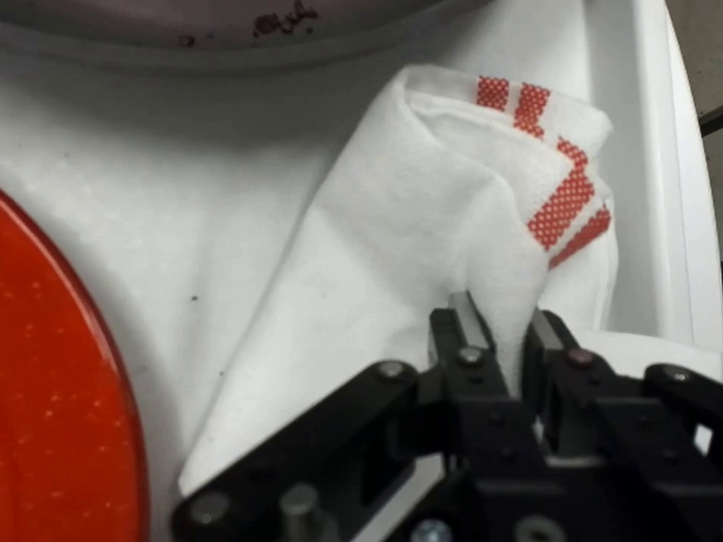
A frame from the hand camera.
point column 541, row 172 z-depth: 152 mm.
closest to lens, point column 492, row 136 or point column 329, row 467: Point column 329, row 467.
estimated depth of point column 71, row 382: 162 mm.
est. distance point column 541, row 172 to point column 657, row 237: 75 mm.
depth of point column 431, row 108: 159 mm.
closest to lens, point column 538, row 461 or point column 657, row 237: Point column 538, row 461.
